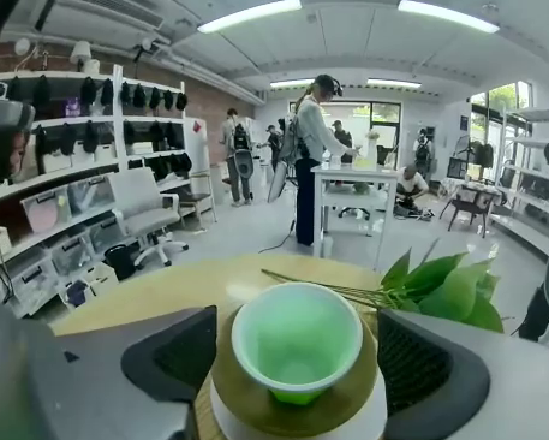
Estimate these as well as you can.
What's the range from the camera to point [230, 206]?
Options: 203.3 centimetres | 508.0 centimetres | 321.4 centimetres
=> 321.4 centimetres
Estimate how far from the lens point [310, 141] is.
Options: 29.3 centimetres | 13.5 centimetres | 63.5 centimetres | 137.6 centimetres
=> 137.6 centimetres
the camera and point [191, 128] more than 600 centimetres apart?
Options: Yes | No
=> No
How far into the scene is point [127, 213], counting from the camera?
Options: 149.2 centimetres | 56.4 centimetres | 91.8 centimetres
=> 149.2 centimetres
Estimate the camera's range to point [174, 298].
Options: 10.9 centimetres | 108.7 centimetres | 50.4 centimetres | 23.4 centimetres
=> 23.4 centimetres
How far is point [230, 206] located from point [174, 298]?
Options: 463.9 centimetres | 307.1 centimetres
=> 307.1 centimetres
